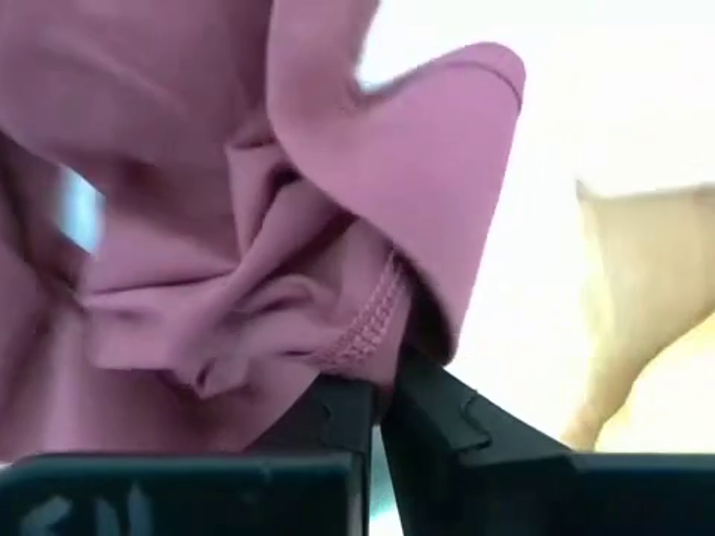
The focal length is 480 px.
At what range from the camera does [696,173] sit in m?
0.219

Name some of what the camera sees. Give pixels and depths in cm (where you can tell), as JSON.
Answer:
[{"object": "maroon cloth", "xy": [143, 224]}, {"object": "stitched hem", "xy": [370, 322], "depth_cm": 8.9}]

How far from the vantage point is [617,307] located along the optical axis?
22.2 cm

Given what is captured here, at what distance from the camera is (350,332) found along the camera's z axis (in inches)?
3.48

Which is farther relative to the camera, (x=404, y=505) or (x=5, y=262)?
(x=5, y=262)

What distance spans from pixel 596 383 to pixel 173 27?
0.214 meters

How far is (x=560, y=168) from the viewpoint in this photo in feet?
0.669

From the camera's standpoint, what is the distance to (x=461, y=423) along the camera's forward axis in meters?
0.065

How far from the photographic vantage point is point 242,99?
0.469ft

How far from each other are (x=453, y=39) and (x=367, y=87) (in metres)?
0.043

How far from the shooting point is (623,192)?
0.701ft

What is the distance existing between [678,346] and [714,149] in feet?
0.296

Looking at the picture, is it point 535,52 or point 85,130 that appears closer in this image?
point 85,130

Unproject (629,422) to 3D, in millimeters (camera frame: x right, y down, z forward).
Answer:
(108, 62, 198)

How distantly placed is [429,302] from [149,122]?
0.099 metres

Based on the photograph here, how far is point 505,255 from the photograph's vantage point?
19.5cm

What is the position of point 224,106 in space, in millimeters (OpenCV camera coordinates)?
(-41, -49, 143)

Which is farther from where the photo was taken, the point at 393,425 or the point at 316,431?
the point at 393,425
